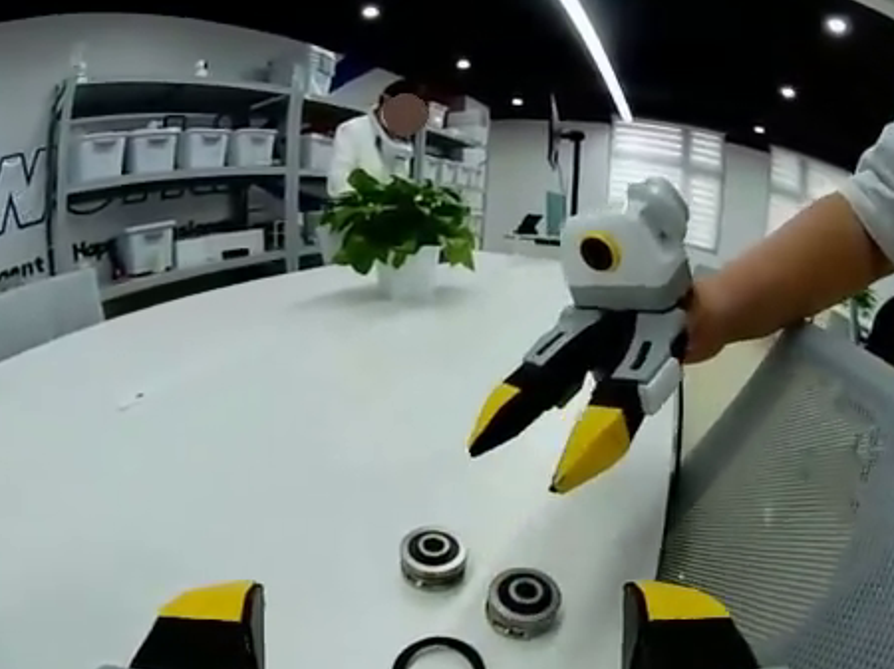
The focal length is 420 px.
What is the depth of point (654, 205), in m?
0.214
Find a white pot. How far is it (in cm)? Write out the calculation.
Location: (412, 280)
Opposite edges: (378, 273), (436, 273)
Span in the image = 436 - 378 = 58 px
Real span ≈ 13.5 cm
Distance = focal length × real span / span in the image = 420 × 13.5 / 58 = 97.8 cm
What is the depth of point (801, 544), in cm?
17.7
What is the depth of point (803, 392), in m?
0.245
